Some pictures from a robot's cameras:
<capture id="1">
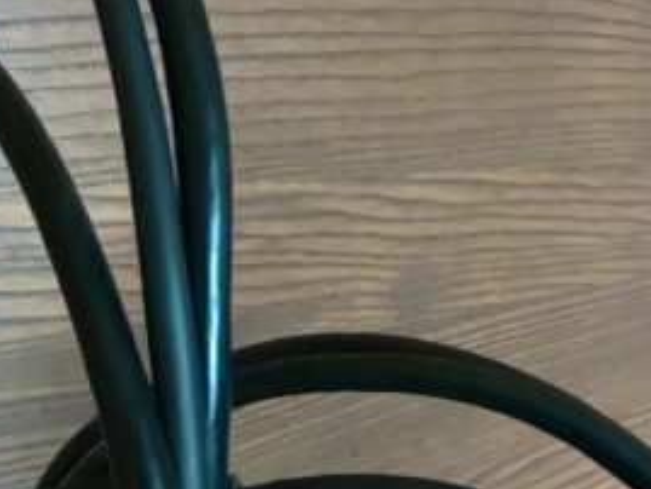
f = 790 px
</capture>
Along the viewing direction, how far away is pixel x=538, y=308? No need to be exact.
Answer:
about 48 centimeters
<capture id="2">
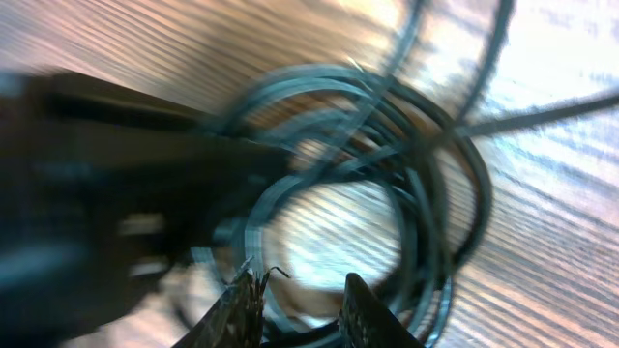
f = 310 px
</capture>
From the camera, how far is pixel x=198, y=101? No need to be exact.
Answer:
about 16 centimeters
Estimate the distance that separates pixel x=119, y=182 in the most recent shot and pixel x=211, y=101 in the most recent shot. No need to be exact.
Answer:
about 9 centimeters
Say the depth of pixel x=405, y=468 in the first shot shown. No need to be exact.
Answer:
about 40 centimeters
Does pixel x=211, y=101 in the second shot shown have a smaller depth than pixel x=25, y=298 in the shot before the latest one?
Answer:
yes
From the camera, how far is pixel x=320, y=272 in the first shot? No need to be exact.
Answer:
about 36 centimeters
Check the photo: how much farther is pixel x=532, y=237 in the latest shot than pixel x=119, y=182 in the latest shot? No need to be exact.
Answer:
about 3 centimeters
